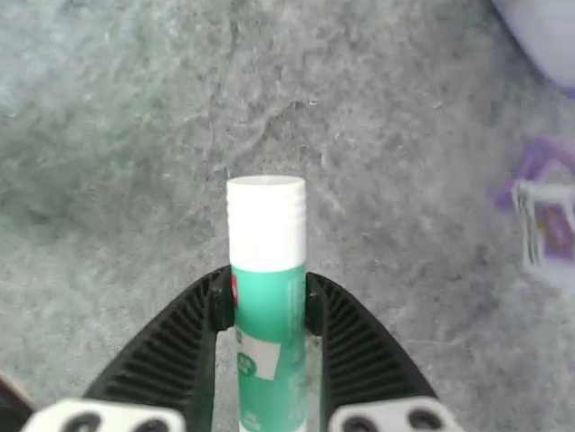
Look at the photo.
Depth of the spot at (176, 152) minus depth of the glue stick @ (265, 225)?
roughly 7.6 centimeters
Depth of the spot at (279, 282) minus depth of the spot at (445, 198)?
roughly -7.9 centimeters
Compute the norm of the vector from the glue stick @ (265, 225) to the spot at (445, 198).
roughly 11.6 centimeters
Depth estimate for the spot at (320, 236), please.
roughly 19.8 centimeters
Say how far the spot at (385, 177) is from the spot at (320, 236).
roughly 4.2 centimeters
